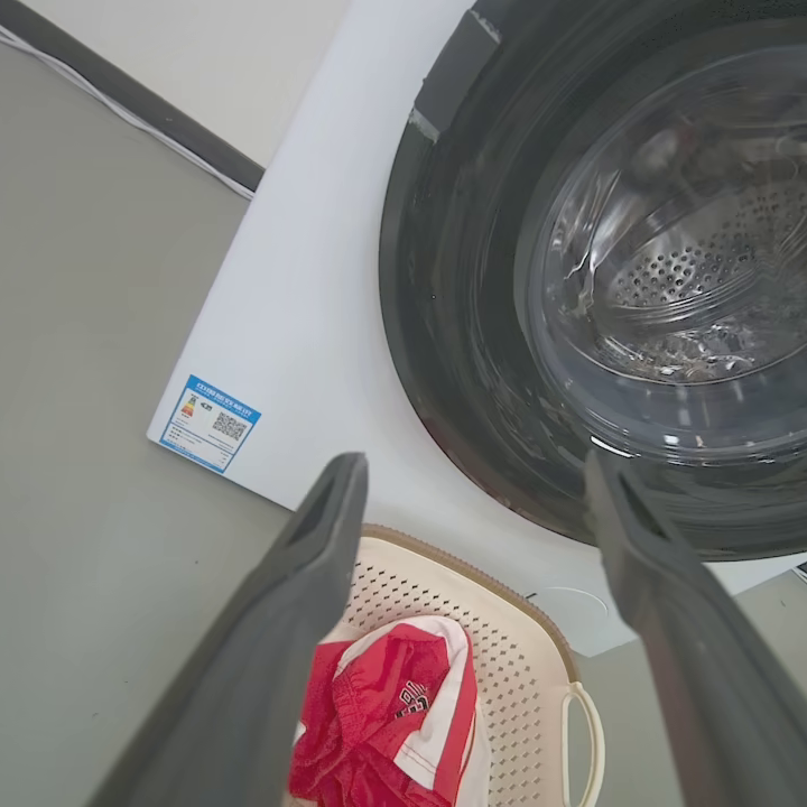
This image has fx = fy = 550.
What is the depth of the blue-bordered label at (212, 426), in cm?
49.8
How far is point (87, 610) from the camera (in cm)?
44.3
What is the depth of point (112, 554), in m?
0.480
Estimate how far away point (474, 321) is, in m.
0.402
